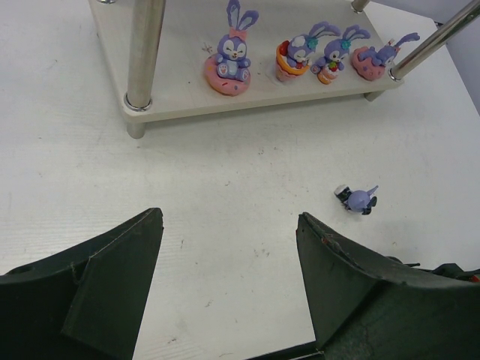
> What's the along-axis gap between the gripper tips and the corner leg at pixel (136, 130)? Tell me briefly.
About 0.198m.
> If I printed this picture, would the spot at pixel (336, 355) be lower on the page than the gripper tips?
Yes.
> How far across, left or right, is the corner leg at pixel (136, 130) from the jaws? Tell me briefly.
For the corner leg at pixel (136, 130): 0.125m left.
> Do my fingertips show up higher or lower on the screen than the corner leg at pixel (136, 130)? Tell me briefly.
In the frame, the fingertips appear lower than the corner leg at pixel (136, 130).
